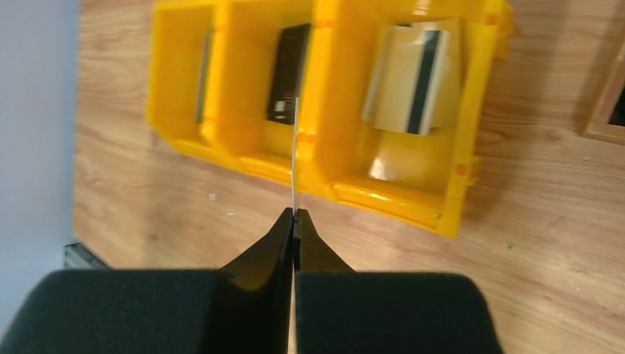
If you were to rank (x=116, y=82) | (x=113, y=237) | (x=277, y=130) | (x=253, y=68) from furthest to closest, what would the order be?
(x=113, y=237) → (x=116, y=82) → (x=277, y=130) → (x=253, y=68)

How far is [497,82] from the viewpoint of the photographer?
24.5 centimetres

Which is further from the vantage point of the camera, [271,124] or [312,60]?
[271,124]

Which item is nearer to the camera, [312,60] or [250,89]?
[312,60]

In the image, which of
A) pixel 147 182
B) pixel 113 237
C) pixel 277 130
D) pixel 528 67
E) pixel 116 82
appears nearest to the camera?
pixel 528 67

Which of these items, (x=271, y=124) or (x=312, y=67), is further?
(x=271, y=124)

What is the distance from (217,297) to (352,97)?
0.837ft

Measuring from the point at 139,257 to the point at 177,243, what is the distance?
126mm

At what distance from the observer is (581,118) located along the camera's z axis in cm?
21.8

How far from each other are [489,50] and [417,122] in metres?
0.089

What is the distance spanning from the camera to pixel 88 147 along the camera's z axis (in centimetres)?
66.2

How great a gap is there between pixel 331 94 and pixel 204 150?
200mm

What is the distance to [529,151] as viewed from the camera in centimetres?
23.6

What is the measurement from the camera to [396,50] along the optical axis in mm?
273

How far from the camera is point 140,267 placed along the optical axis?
0.567 meters

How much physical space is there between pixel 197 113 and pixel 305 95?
229mm

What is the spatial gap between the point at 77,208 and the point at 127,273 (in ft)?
2.784

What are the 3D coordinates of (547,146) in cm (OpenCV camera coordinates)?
(17.4, -2.1, 22.9)

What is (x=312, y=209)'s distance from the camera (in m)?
0.349

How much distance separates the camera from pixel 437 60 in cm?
25.6

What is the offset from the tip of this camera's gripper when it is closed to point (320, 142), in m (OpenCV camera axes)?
(0.014, -0.045, 0.105)

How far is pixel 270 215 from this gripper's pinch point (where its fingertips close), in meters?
0.241

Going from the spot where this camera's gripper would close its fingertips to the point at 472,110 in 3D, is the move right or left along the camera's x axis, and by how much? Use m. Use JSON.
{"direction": "right", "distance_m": 0.104}

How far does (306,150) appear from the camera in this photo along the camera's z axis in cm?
25.2

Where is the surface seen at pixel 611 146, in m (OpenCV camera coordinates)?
(0.202, -0.019, 0.210)

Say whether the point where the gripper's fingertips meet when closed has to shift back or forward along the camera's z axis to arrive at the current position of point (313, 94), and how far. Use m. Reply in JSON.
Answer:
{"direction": "forward", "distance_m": 0.098}

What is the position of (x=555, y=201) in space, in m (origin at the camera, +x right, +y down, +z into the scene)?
(0.179, 0.019, 0.229)
